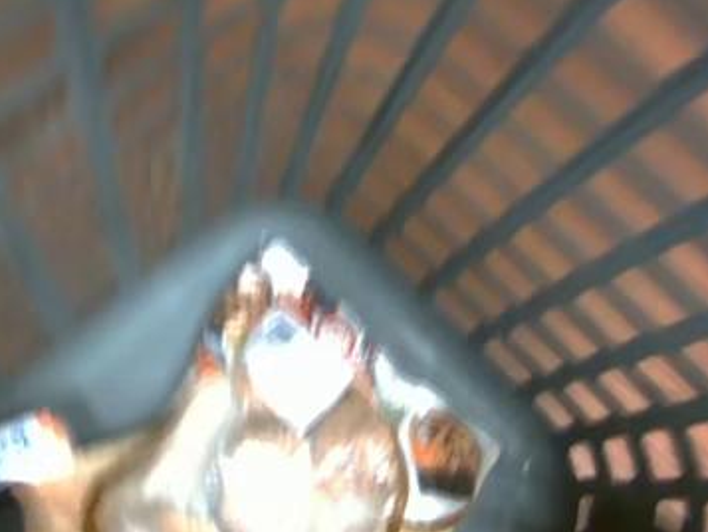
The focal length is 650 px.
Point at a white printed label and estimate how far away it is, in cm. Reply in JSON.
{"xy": [298, 366], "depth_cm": 31.4}
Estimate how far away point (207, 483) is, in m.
0.270
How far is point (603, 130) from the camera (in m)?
0.203
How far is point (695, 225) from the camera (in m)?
0.199
